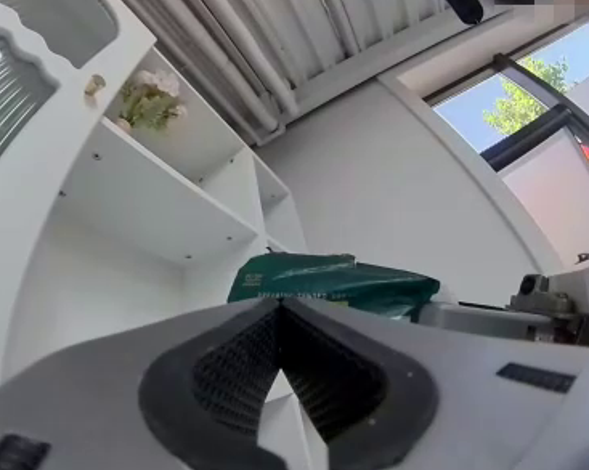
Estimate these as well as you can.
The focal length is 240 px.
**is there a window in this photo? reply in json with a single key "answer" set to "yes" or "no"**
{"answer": "yes"}

**Let me know the depth of the small plant at 146,100. Answer in cm. Round it.**
39 cm.

**Depth reading at the point at 329,178? Answer in cm. Round it.**
132 cm.

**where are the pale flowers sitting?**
on the white shelf

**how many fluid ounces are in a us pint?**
there are 16 us fluid ounces in a us pint.

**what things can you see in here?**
there's a white shelving unit, some pale flowers, a dark green bag, a window, ceiling pipes and the gripper.

